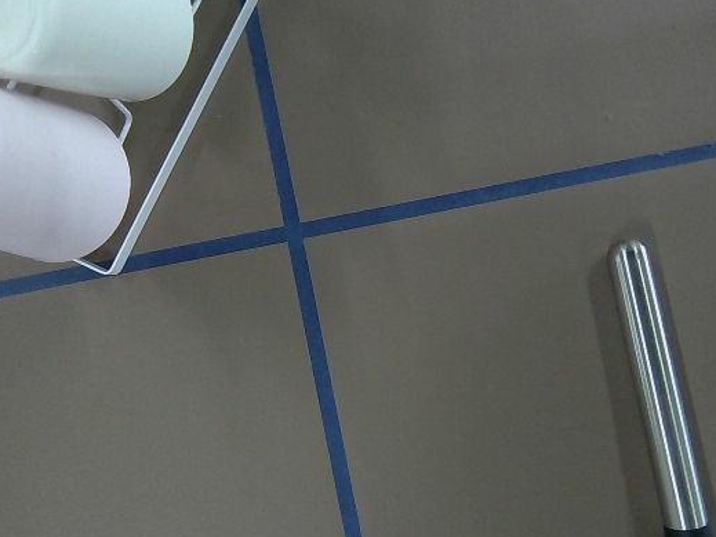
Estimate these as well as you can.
Give me the range from the camera to point (415, 0).

39.9 centimetres

Determine whether point (398, 352) is positioned at a distance of less than 30 centimetres from the camera. (yes/no)

no

What's the camera's distance to point (690, 420)?

39.2 centimetres

Along the viewing direction, how far away is point (624, 443)?

39.2 centimetres

Tell me: point (75, 202) or point (144, 430), which is nearer the camera?

point (75, 202)

Camera-to-point (440, 61) range?

39.8 centimetres

